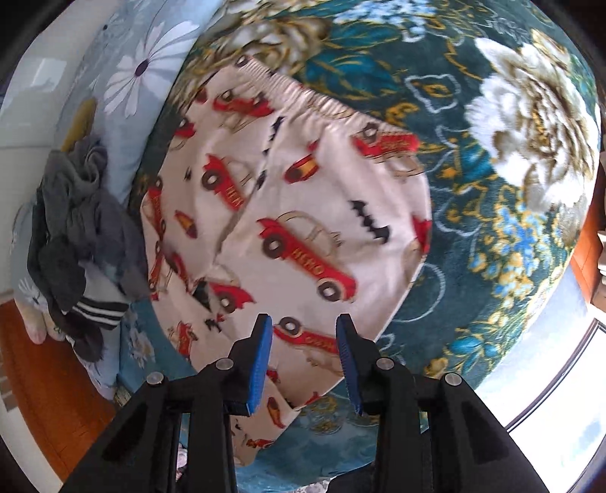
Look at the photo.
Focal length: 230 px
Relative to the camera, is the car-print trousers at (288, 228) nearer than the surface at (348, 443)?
yep
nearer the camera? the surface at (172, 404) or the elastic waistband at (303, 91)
surface at (172, 404)
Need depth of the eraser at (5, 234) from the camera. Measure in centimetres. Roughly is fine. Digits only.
no eraser in this image
